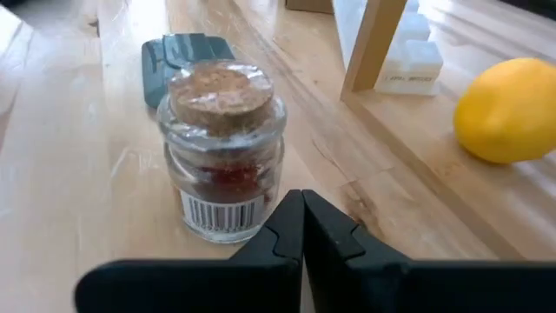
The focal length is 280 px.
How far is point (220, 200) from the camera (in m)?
0.092
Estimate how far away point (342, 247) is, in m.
0.064
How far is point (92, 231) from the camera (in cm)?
10.9
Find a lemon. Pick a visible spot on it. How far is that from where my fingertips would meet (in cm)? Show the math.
Where the fingertips would meet: at (304, 203), depth: about 10.9 cm
Lemon: at (509, 109), depth: about 13.1 cm
Ahead = object depth - fingertip depth = 13.1 - 10.9 = 2.2 cm
Right of the fingertips: about 9.9 cm
Down from the fingertips: about -4.0 cm
Total distance = sqrt(ahead^2 + right^2 + down^2) = sqrt(2.2^2 + 9.9^2 + (-4.0)^2) = 10.9 cm
